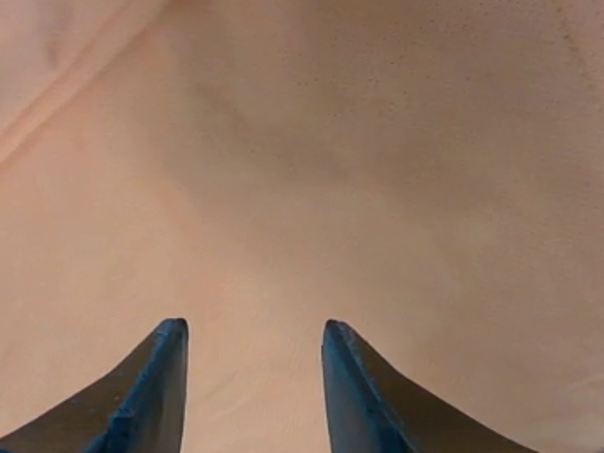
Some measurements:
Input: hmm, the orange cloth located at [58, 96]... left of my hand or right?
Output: left
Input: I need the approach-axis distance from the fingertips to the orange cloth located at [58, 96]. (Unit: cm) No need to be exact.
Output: 7 centimeters
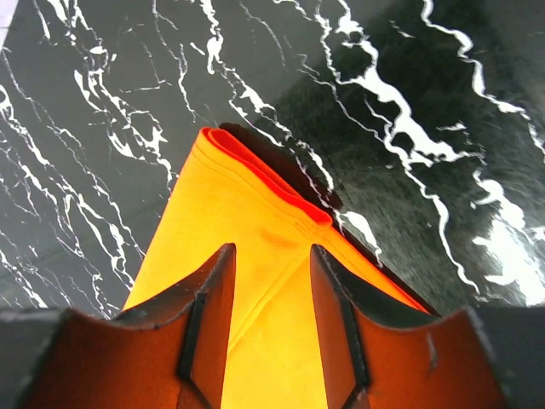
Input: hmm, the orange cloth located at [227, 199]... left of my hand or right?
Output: left
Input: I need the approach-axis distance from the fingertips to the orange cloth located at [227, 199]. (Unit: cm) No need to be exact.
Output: 6 centimeters
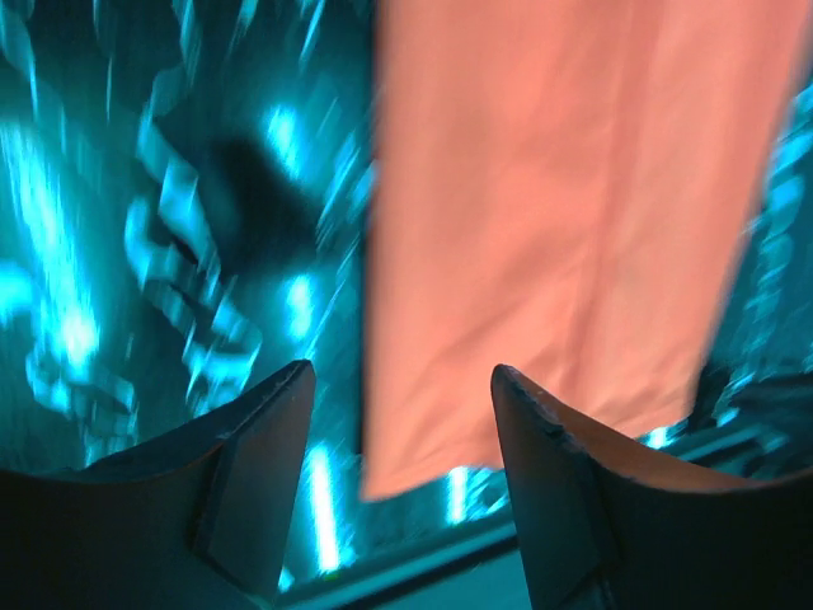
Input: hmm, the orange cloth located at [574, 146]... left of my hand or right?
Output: right
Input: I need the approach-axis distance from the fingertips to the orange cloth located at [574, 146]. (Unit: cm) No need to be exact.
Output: 12 centimeters
